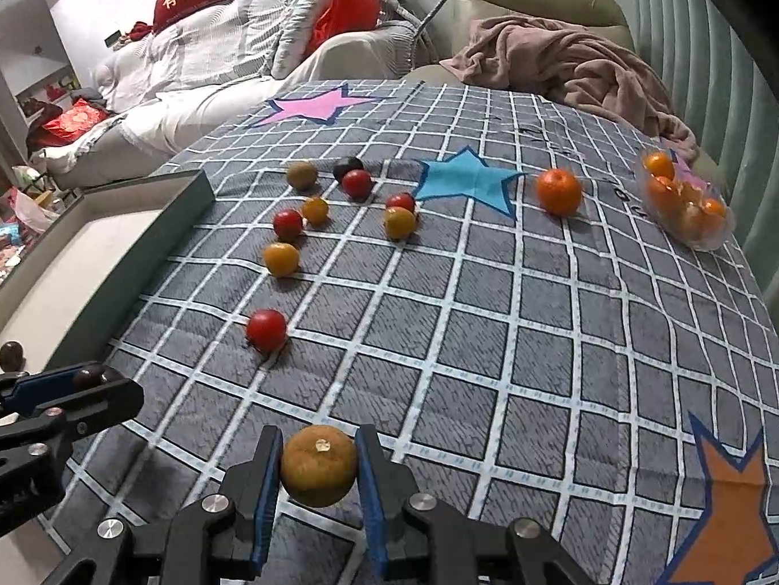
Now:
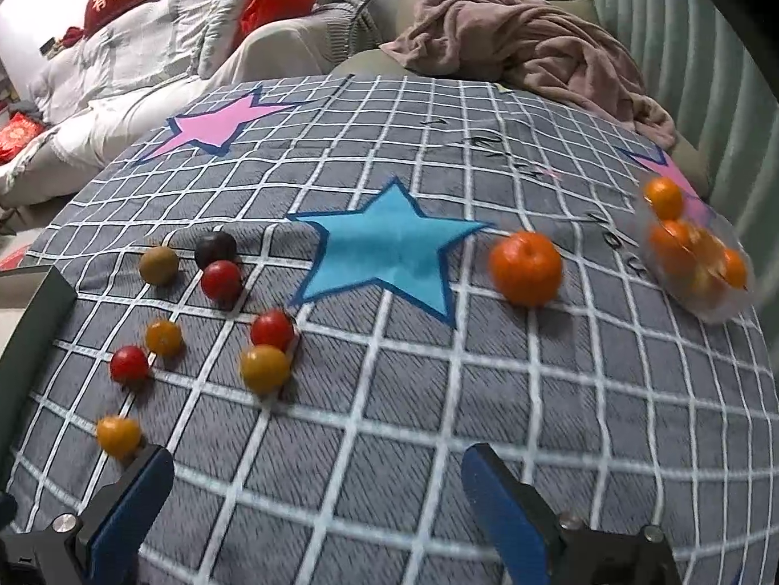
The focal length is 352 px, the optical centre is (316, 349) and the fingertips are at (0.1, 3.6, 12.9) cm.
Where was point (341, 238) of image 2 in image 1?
[437, 170]
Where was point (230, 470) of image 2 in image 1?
[376, 277]
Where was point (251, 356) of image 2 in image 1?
[392, 211]
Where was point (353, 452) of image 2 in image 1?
[462, 269]
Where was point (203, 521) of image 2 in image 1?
[357, 306]
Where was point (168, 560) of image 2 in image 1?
[323, 335]
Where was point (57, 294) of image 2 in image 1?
[201, 194]
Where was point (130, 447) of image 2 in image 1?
[290, 270]
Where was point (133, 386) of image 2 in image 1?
[287, 240]
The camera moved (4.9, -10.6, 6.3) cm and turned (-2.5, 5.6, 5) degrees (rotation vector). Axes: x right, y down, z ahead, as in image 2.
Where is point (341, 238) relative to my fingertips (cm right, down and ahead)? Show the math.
In image 1: (437, 170)
Lens distortion: too large to triangulate
Estimated depth: about 19.6 cm
Right of the camera: about 1.4 cm
Down from the camera: about -6.4 cm
Offset = (right, down, depth) - fingertips = (1.4, -6.4, 19.6) - (0.1, 3.6, 12.9) = (1.3, -10.0, 6.7) cm
Is that point where the fingertips would close? no
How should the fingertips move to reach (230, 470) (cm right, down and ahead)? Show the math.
In image 1: (376, 277)
Lens distortion: small
With the camera's turn undone = (376, 277) rotated by (2.5, -5.6, -5) degrees = (334, 258)
Parallax in y = 258 - 470 = -212 px
Pixels from centre = 258 - 349 = -91 px
Depth = (focal length * move down - pixels from centre * move ahead) / parallax = (352 * (-10.6) - (-91) * 6.3) / (-212) = (-3731.2 - (-573.3)) / (-212) = -3157.9 / (-212) = 14.9 cm
Right of the camera: about -3.9 cm
Down from the camera: about 5.5 cm
Offset = (right, down, depth) - fingertips = (-3.9, 5.5, 14.9) - (0.1, 3.6, 12.9) = (-4.0, 1.9, 2.0) cm
Is that point where the fingertips would close? no
